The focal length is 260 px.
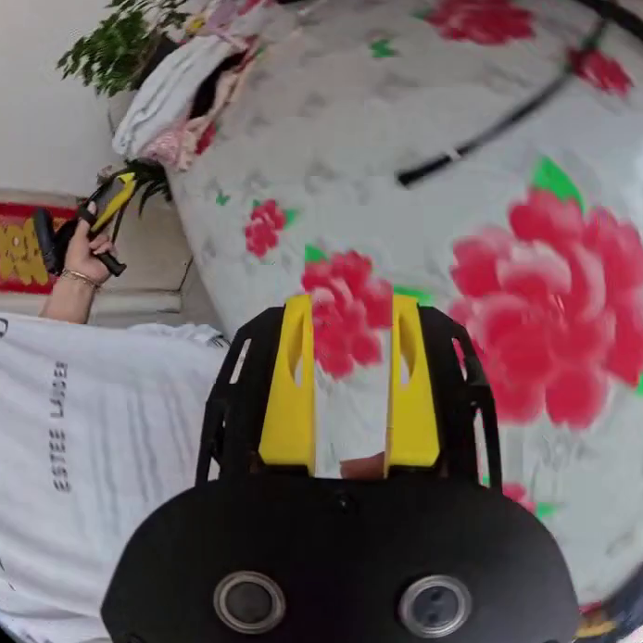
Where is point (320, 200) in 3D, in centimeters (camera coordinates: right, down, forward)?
(-0.3, -16.2, 32.6)

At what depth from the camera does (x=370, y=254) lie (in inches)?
11.39

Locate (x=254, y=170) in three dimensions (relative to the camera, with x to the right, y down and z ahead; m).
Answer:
(-0.122, -0.263, 0.404)

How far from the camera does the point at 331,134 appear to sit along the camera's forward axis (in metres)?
0.31

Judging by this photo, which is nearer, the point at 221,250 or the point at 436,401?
the point at 436,401

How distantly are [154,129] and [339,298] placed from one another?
1.983 feet

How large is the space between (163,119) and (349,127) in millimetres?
474

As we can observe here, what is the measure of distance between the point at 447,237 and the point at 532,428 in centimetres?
21.2

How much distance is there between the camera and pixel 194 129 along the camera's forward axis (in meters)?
0.48

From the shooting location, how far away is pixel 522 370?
20.0cm

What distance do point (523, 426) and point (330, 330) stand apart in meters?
0.25

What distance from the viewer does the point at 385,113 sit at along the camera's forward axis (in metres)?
0.26

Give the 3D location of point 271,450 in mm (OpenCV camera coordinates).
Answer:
(-13, 34, 64)

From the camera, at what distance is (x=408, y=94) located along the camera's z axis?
0.788 ft

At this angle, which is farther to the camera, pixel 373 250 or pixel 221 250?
pixel 221 250

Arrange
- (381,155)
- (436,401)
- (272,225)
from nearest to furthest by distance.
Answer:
1. (436,401)
2. (381,155)
3. (272,225)

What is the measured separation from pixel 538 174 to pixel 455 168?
9.0cm

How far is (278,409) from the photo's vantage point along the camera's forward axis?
7.3 cm

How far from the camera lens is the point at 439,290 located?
246 millimetres

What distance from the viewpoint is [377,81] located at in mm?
261

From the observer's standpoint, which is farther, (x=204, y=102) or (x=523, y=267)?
(x=204, y=102)

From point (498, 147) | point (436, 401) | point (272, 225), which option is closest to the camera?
point (436, 401)
